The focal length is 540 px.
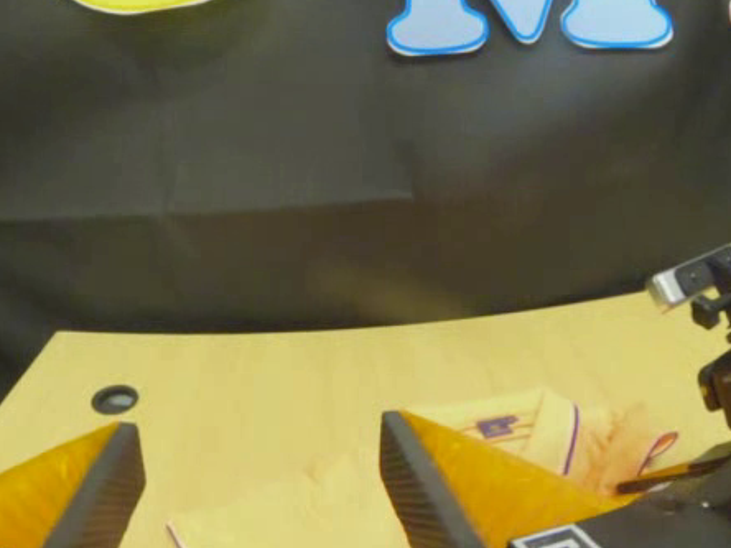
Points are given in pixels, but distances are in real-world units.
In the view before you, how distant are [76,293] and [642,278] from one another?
0.836m

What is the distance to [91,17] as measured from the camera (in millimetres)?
497

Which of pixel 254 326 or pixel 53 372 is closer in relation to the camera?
pixel 53 372

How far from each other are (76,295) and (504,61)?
0.681 metres

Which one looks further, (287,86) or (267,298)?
(267,298)

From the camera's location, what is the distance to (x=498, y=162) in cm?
65.2

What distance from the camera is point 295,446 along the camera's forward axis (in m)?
0.494

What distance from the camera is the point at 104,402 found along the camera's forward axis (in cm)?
53.2

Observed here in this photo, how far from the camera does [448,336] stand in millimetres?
671

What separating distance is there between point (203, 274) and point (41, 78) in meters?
0.361

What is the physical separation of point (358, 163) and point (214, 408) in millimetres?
366

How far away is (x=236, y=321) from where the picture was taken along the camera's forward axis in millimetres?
702

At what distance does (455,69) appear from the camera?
59.4 cm

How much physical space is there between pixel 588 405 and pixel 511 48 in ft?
1.582

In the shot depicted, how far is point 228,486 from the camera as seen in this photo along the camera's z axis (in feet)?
1.438

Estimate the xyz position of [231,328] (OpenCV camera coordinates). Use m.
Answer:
(-0.180, 0.088, 0.705)

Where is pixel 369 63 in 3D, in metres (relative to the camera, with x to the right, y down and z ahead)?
(0.013, -0.281, 0.580)

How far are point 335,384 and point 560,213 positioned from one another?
1.278 feet

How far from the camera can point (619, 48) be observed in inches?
22.65

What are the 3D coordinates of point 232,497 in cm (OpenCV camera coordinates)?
(-10.5, 23.3, 42.6)
